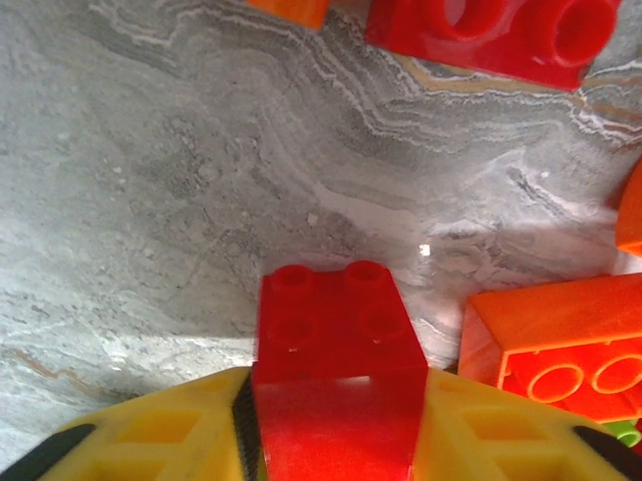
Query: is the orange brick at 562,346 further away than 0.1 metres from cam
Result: no
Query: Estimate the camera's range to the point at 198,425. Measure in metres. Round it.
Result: 0.06 metres
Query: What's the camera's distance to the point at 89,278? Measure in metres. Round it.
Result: 0.09 metres
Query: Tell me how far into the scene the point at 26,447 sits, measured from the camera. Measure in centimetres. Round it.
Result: 12 centimetres
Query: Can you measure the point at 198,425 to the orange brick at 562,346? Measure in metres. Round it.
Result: 0.07 metres
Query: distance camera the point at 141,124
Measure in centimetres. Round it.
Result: 7 centimetres
